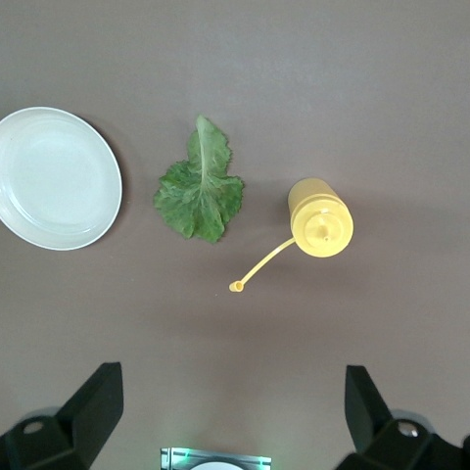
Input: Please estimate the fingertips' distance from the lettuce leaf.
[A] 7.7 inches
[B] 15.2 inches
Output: B
